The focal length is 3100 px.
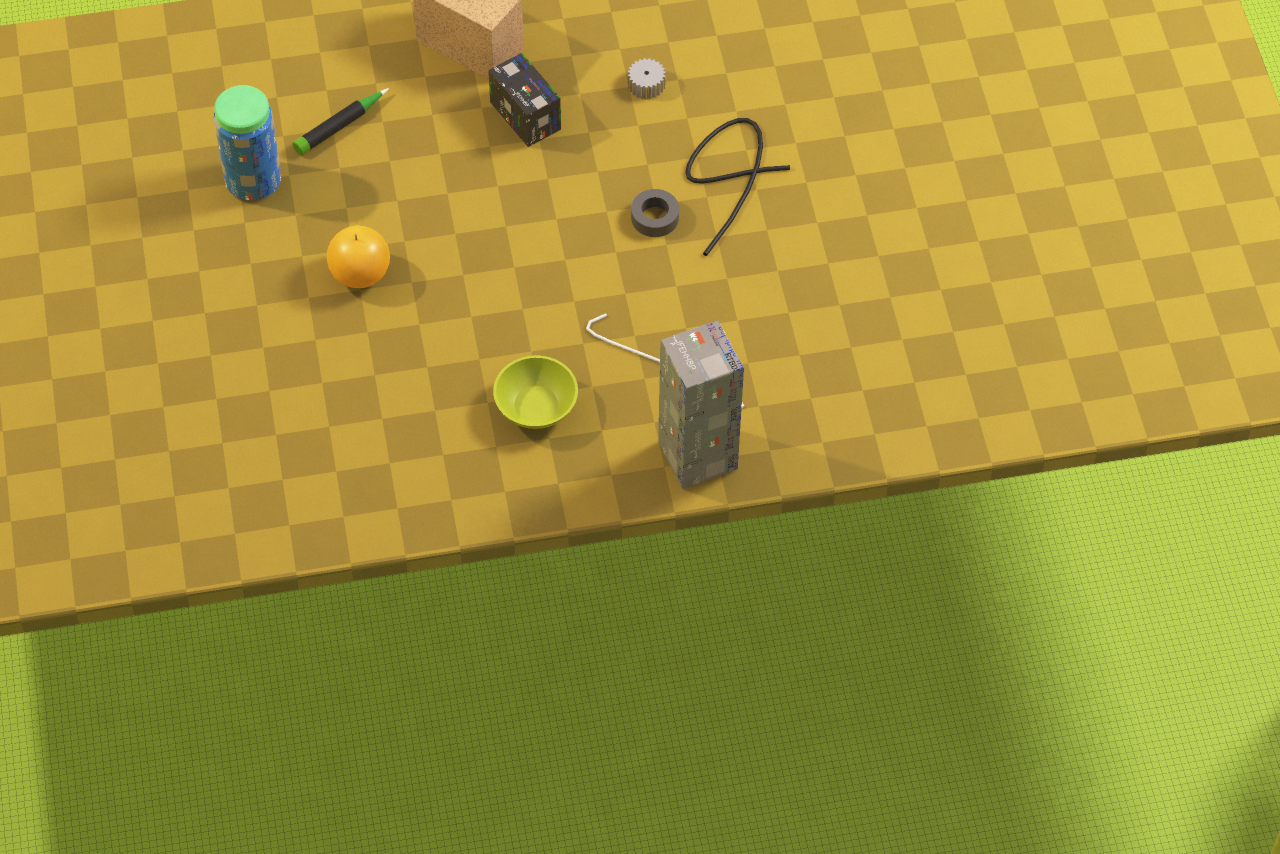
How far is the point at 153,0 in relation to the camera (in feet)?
15.648

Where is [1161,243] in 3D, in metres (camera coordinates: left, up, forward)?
(-0.609, 0.214, 3.620)

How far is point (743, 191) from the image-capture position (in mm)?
3657

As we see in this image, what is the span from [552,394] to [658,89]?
45.1cm

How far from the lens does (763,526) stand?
4.265m

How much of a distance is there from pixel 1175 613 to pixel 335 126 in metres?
1.345

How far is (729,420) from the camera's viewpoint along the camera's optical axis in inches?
132.03

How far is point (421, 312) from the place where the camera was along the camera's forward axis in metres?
3.560

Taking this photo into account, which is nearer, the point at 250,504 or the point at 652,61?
the point at 250,504

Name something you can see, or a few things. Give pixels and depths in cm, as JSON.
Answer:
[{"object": "box", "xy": [700, 403], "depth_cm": 330.0}]

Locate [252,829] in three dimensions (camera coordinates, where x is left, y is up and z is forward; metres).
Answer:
(0.501, -0.521, 4.012)

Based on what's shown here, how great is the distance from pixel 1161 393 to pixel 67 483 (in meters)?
1.229

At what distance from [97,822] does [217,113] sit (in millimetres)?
1017

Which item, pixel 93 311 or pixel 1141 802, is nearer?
pixel 93 311

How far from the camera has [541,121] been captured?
366.7 centimetres

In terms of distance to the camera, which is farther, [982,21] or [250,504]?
[982,21]

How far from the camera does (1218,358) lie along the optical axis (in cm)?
353.3

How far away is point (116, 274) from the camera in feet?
11.765
